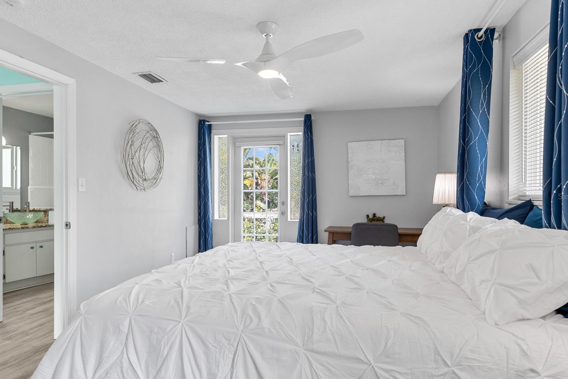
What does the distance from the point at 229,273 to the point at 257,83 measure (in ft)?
7.95

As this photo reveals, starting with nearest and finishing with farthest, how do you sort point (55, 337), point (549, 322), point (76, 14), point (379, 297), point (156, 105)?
point (549, 322)
point (379, 297)
point (76, 14)
point (55, 337)
point (156, 105)

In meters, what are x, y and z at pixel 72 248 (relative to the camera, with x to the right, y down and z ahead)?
(-1.76, 0.50, 2.89)

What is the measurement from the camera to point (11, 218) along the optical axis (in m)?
4.53

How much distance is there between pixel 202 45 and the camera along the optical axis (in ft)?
9.35

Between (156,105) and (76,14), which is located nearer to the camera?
(76,14)

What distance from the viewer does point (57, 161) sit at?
2.89m

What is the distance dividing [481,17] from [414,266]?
69.4 inches

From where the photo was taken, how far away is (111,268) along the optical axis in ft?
11.1

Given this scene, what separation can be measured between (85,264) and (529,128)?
357 centimetres

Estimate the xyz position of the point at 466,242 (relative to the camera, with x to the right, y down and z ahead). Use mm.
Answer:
(930, 269, 1788)

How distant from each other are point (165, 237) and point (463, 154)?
347 cm

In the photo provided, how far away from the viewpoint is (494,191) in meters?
2.74

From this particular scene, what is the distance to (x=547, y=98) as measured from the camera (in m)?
1.63

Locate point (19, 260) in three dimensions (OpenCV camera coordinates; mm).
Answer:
(-3283, 879, 4297)

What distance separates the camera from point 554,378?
1086mm

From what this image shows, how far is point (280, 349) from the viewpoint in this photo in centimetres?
129

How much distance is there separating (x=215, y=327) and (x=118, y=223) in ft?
8.33

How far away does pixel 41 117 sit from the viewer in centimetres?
530

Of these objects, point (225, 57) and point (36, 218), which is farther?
point (36, 218)

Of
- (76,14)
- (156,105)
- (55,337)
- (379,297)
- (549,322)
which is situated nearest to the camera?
(549,322)

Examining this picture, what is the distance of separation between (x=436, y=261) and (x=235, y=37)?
2143 mm

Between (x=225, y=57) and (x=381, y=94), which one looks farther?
(x=381, y=94)
